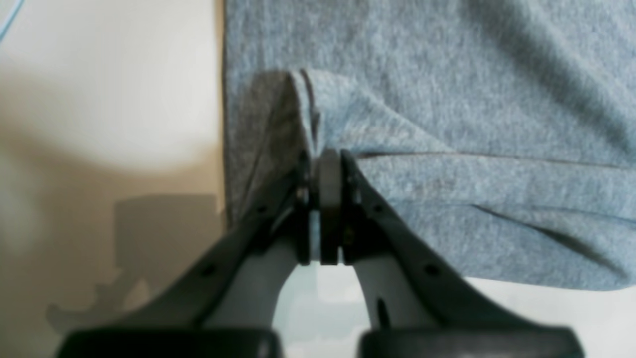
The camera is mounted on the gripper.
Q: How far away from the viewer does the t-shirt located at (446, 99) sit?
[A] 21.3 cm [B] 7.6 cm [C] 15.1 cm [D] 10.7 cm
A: C
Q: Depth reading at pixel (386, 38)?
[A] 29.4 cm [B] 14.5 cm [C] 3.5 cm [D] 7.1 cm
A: B
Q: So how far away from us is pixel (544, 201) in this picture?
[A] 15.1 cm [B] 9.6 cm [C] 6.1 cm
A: A
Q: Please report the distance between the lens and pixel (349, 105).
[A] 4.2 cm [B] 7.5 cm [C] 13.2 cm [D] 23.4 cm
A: C
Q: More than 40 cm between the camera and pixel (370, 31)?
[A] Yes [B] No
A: B
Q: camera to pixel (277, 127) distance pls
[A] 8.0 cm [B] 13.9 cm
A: B
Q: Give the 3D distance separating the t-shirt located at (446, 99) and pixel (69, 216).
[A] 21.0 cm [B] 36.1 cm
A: A
